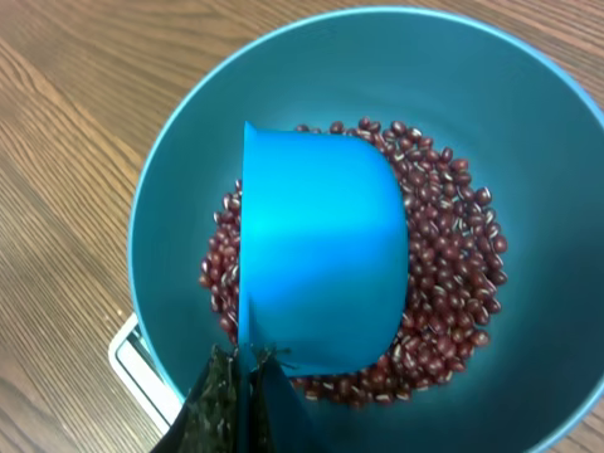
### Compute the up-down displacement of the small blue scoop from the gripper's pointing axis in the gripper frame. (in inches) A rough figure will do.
1 inch up

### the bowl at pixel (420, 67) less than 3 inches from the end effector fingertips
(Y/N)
N

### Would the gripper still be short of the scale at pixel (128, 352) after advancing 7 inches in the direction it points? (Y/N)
N

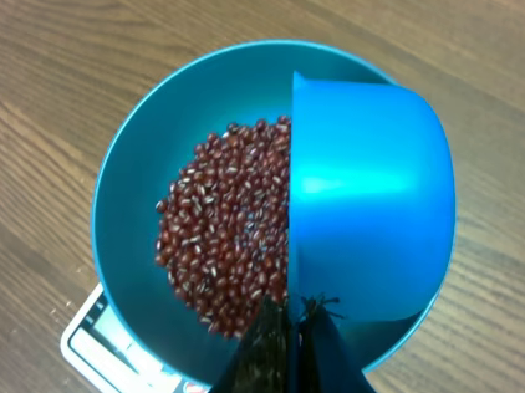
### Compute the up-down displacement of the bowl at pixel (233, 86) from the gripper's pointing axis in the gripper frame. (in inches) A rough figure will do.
1 inch up

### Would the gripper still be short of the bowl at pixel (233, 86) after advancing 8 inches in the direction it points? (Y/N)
N

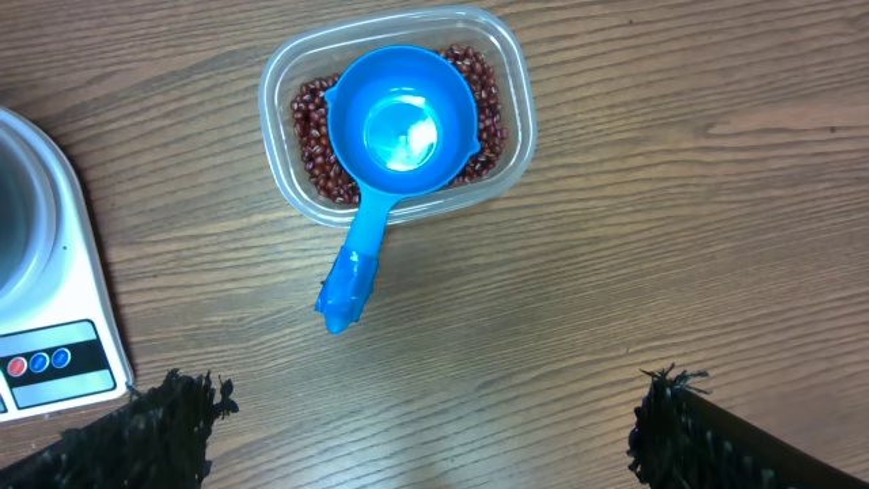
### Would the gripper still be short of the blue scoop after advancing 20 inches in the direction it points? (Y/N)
N

